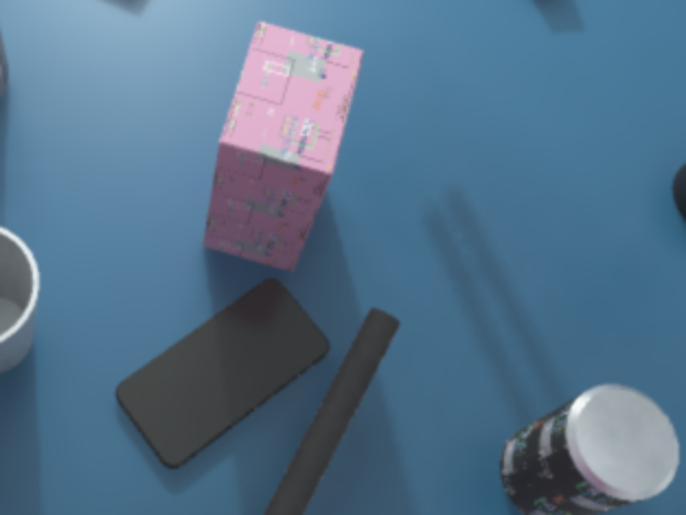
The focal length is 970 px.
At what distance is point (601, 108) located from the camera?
81.9 cm

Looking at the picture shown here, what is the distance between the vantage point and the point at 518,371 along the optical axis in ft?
2.358

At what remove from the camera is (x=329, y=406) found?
24.34 inches

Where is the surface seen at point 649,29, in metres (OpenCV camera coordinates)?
(0.262, -0.197, 0.860)

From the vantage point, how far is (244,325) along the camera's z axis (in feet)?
2.237

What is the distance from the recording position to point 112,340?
26.27 inches

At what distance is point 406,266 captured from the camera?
2.403 ft

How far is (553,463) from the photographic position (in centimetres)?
60.1

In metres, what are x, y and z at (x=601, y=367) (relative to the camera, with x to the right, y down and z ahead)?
(0.185, 0.078, 0.733)

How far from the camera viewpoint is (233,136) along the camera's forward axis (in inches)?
22.21

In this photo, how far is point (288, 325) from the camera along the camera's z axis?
68.8 centimetres
